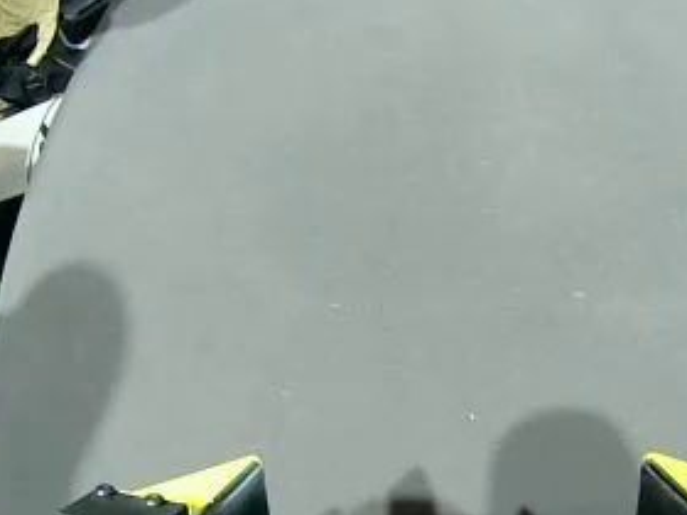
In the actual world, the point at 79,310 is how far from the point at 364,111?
240 mm.

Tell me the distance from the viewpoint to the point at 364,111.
350 mm.

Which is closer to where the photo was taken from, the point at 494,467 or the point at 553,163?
The point at 494,467.

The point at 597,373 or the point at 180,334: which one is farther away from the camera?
The point at 180,334.

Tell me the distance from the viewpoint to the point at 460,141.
321 mm.

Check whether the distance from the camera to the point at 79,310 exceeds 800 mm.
No.

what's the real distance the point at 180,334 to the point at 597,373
236 mm.

